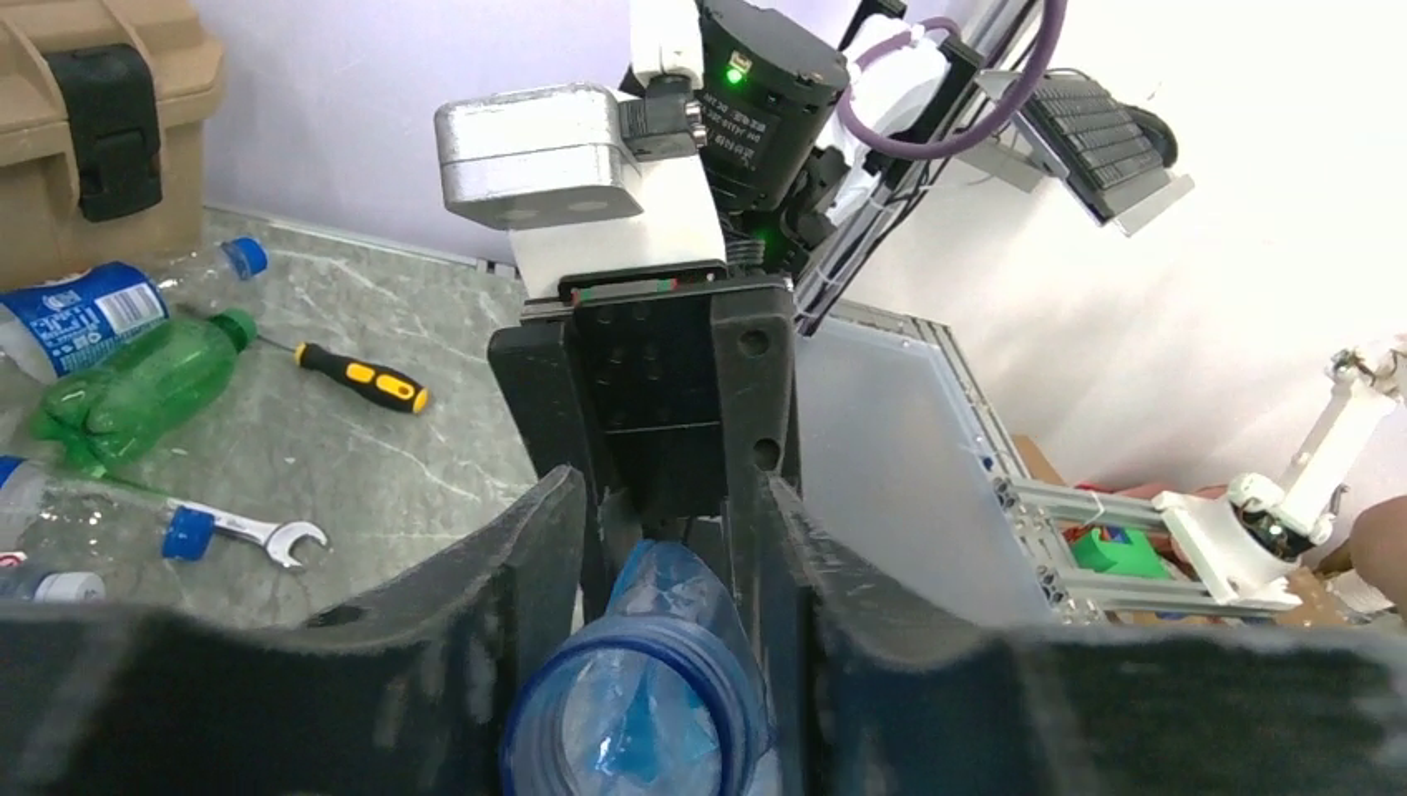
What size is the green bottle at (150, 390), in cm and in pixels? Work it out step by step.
True size ≈ 14.7 cm
Endpoints: (58, 441), (256, 333)
Size in the image = sqrt((256 - 58)^2 + (441 - 333)^2) = 226 px
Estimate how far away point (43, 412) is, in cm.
41.4
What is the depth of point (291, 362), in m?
0.563
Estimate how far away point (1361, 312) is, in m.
1.369
